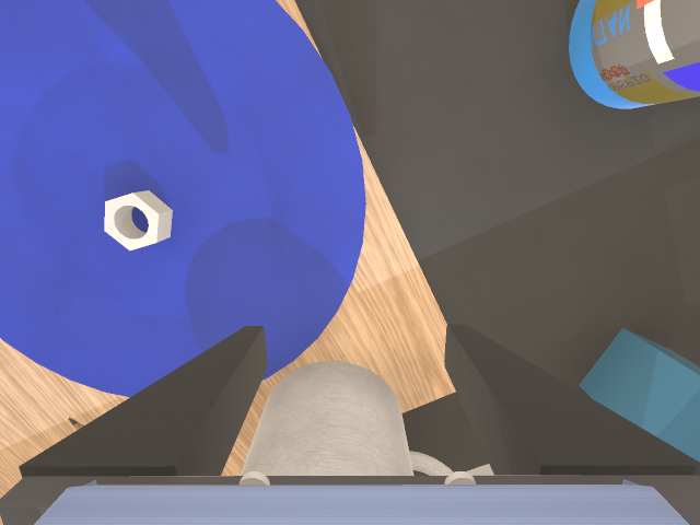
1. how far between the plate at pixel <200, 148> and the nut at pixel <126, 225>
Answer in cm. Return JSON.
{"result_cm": 5.6}
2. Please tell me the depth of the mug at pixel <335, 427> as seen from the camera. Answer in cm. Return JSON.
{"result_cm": 15.6}
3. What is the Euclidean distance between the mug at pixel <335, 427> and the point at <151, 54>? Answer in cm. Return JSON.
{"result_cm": 19.2}
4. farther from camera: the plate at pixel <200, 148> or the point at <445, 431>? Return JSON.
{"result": "point at <445, 431>"}
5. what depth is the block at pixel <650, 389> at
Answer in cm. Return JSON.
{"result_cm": 17.4}
